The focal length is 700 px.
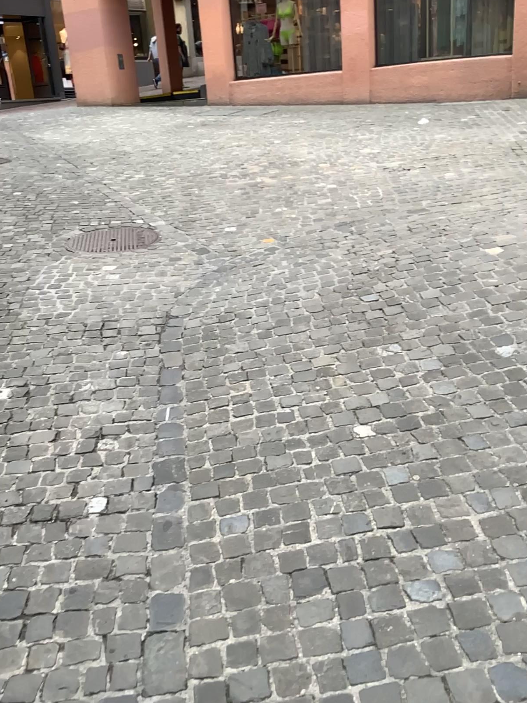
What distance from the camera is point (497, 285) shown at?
12.0 ft

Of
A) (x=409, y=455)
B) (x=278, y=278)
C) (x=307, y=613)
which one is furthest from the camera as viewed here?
(x=278, y=278)

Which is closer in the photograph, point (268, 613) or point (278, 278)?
point (268, 613)

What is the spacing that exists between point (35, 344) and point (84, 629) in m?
2.06

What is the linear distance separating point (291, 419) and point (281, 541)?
2.34ft

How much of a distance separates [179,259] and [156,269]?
215 mm

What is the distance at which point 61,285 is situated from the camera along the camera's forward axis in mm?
4489

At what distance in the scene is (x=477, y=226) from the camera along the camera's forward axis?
4516 millimetres

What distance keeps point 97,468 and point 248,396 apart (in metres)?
0.73

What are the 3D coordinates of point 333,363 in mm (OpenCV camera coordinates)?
(322, 57, 3195)

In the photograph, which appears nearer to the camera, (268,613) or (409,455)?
(268,613)

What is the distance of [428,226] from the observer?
15.4ft

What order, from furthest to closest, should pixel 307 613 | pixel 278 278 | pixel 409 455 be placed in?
1. pixel 278 278
2. pixel 409 455
3. pixel 307 613

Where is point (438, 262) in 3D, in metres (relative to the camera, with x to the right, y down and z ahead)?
(1.03, -0.52, 4.08)

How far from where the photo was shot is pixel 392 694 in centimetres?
167

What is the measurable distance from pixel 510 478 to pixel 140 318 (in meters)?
2.31

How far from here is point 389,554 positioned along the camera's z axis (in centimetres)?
209

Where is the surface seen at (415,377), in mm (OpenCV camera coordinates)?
(655, 110, 2992)

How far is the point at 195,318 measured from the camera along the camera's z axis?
3.87m

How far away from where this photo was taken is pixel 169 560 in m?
2.18

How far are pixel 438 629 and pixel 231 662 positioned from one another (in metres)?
0.55

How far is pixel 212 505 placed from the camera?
2411 mm

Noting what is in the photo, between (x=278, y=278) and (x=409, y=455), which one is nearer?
(x=409, y=455)
